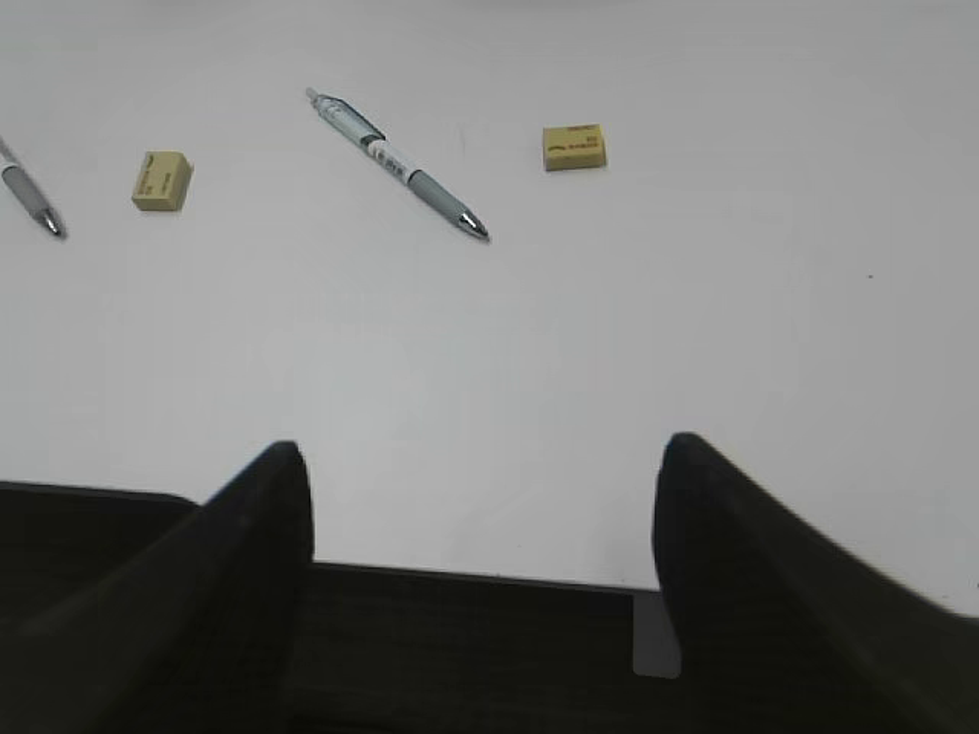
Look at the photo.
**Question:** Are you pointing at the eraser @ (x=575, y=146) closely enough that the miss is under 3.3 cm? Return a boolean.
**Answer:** false

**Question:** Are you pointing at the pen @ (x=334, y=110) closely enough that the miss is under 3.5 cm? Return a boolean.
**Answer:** false

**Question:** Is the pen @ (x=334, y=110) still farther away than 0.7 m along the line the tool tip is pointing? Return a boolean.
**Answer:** false

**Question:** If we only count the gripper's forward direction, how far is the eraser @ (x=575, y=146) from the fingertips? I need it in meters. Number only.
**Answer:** 0.311

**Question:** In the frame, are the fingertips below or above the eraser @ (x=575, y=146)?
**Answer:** below

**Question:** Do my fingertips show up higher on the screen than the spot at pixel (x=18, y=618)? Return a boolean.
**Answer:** true

